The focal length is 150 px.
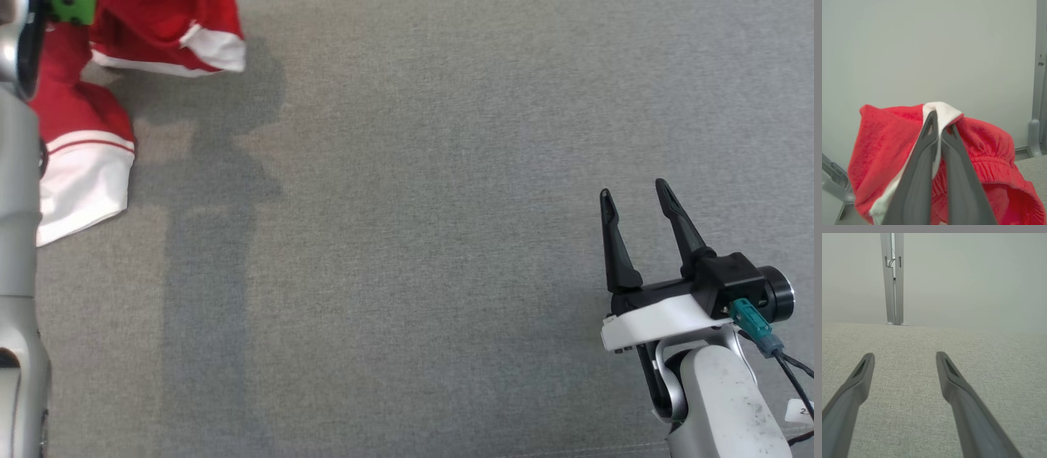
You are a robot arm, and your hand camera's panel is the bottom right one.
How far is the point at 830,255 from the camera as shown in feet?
1.70

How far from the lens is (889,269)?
56.4cm

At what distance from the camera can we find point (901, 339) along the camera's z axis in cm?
31.2

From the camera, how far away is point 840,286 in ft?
1.90

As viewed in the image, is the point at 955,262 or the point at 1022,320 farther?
the point at 1022,320

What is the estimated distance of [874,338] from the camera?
304mm

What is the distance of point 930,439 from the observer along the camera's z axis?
15.8 centimetres

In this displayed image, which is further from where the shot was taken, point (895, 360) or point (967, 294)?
point (967, 294)

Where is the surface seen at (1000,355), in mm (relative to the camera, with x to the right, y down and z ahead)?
(115, 17, 306)

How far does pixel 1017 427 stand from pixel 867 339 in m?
0.27

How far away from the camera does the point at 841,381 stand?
19.6 cm

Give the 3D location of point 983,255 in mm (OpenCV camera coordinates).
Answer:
(163, -307, 562)

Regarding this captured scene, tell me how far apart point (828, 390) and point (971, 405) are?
7.52 inches

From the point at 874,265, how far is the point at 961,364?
1.707 feet

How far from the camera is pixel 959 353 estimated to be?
0.962ft

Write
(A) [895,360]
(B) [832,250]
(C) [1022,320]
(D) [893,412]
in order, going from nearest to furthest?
(D) [893,412] < (A) [895,360] < (B) [832,250] < (C) [1022,320]

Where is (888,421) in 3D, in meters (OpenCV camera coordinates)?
(-0.050, 0.085, 0.163)

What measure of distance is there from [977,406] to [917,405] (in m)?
0.13

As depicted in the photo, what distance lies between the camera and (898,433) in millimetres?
156

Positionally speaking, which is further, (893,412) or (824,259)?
(824,259)

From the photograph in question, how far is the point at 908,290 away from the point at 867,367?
578 mm

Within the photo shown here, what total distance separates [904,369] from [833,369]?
0.361 ft

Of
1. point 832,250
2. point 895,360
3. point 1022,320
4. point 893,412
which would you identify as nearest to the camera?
point 893,412
